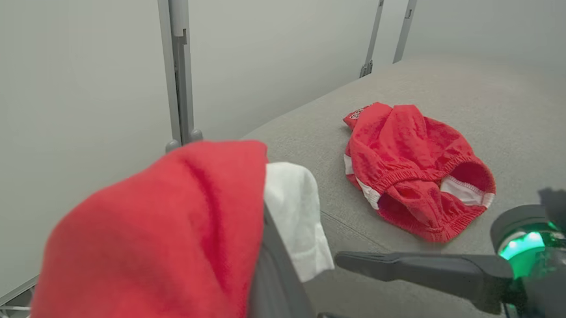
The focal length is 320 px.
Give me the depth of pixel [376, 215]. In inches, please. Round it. around 17 in
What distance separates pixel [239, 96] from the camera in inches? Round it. around 36 in
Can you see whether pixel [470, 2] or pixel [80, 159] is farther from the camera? pixel [470, 2]
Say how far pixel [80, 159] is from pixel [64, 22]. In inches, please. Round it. around 10 in
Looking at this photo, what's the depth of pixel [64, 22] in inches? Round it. around 18 in
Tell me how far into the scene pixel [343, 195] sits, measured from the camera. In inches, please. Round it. around 18 in
